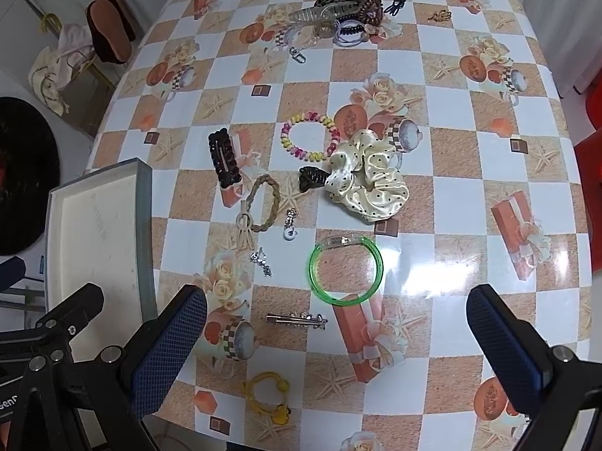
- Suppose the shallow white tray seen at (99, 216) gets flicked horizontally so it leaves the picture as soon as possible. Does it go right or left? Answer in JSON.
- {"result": "left"}
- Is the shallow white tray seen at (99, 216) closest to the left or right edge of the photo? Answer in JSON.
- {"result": "left"}
